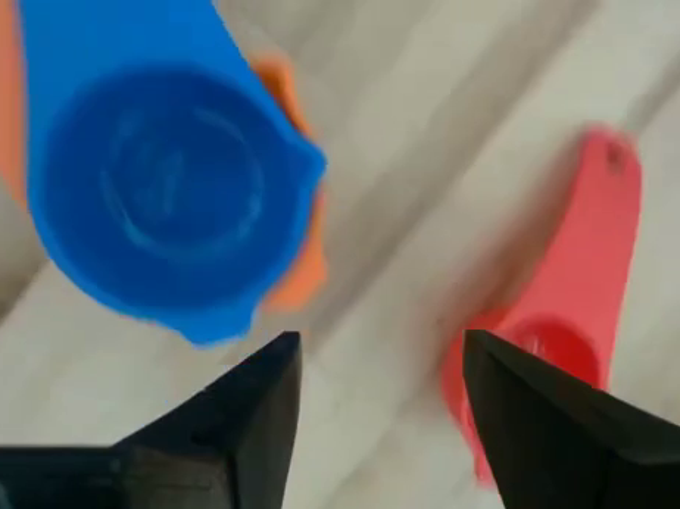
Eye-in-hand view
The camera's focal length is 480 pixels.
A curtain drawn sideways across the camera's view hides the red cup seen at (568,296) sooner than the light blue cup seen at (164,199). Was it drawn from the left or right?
Right.
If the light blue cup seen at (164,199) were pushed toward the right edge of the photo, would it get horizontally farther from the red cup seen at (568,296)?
No.
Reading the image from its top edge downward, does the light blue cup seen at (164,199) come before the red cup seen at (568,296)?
Yes.
